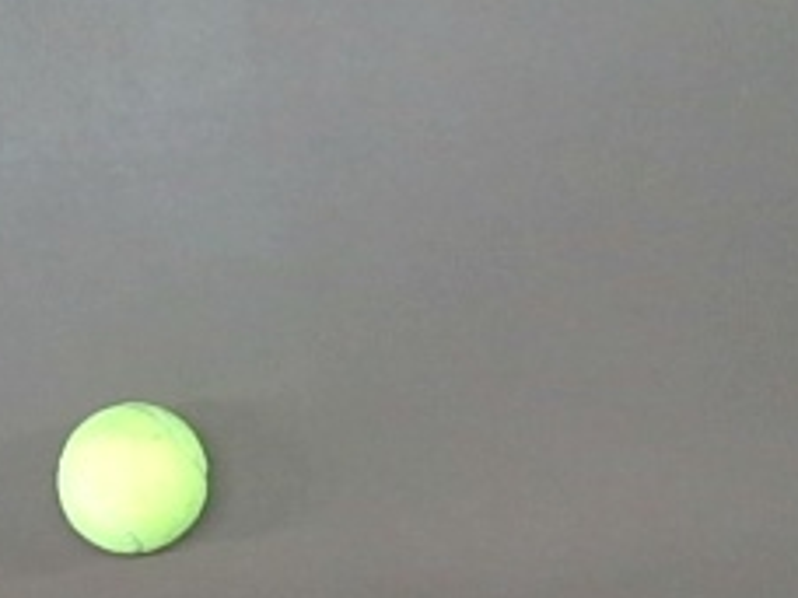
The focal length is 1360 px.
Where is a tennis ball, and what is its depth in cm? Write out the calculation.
Location: (131, 473)
Opposite edges: (131, 403), (131, 554)
Apparent span = 554 - 403 = 151 px
Physical span: about 6.6 cm
Distance = focal length * physical span / apparent span = 1360 * 6.6 / 151 = 59.4 cm
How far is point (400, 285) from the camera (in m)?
0.628
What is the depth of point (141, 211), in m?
0.622
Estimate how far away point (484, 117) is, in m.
0.622
